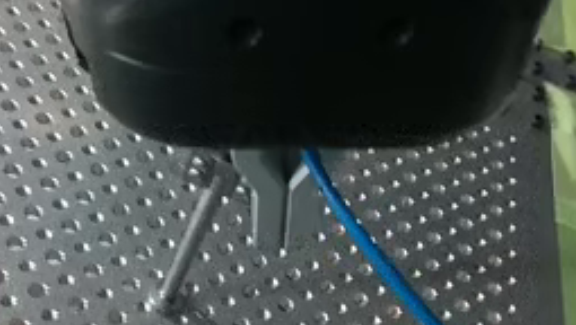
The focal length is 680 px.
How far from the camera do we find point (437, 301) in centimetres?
39.5

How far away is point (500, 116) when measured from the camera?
513 millimetres

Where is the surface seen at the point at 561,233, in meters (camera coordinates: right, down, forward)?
(0.176, 0.047, 0.461)

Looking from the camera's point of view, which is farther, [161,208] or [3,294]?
[161,208]

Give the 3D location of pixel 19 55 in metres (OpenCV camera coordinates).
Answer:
(-0.159, -0.064, 0.401)

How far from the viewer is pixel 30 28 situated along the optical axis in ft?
1.36

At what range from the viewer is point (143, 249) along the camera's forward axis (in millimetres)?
354

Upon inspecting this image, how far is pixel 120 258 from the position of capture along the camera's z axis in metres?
0.35

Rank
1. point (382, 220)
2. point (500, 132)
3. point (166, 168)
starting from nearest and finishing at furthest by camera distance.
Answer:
point (166, 168)
point (382, 220)
point (500, 132)

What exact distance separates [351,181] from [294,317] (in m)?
0.10

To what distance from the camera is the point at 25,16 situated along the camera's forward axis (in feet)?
1.38

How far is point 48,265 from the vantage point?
0.33 meters

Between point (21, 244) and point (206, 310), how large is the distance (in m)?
0.10

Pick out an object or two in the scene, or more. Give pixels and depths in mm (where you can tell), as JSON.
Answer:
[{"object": "blue cable", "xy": [412, 303]}, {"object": "upright post", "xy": [188, 247], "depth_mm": 298}]

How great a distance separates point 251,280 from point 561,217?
0.745 feet

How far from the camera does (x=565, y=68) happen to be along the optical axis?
1.882ft

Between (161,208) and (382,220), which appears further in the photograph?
(382,220)

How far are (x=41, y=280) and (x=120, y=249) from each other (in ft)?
0.14
